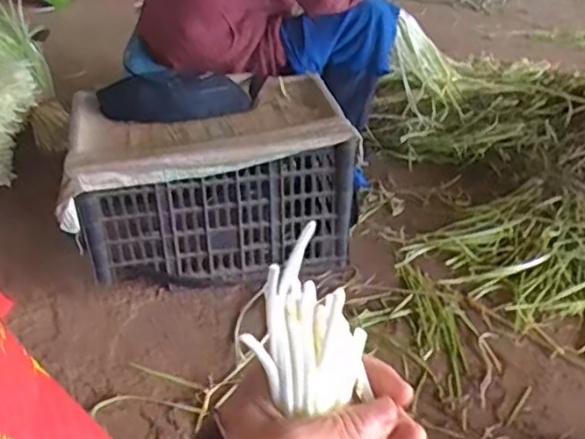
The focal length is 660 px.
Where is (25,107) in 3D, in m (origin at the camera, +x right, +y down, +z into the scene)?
(-0.568, -0.238, 1.401)

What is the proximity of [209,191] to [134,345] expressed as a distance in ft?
0.977

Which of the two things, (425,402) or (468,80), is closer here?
(425,402)

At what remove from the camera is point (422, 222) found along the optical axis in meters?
1.493

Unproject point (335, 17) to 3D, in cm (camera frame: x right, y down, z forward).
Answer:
(9.5, -45.0, 148.2)

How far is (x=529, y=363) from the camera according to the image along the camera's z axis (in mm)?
1128

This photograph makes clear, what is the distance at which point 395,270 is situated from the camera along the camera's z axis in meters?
1.332

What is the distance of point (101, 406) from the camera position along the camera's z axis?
3.371 ft

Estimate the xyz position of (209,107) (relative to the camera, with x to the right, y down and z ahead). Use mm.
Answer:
(-162, -218, 1290)

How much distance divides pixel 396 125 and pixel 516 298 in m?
0.656

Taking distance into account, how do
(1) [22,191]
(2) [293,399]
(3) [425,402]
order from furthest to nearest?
(1) [22,191] → (3) [425,402] → (2) [293,399]

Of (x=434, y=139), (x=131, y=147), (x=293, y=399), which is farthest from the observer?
(x=434, y=139)

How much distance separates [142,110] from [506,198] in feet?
2.658

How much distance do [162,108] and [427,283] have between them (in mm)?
614

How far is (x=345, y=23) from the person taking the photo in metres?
1.475

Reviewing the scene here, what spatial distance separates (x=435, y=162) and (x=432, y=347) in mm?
708

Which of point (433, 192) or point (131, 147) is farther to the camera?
point (433, 192)

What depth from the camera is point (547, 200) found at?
4.611ft

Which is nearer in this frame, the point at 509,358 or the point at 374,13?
the point at 509,358

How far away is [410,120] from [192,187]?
2.657ft

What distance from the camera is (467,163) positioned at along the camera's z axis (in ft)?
5.625

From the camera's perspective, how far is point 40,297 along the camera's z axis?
124.3 centimetres

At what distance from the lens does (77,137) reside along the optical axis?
3.902ft
